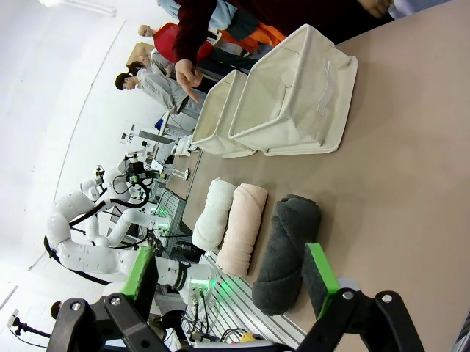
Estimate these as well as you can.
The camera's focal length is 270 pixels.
Edge to edge, the pink towel at [233, 257] spans 2.8 inches.
The object referred to as the pink towel at [233, 257] is roughly 8.4 inches long.
The pink towel at [233, 257] sits 23.1 inches from the camera.
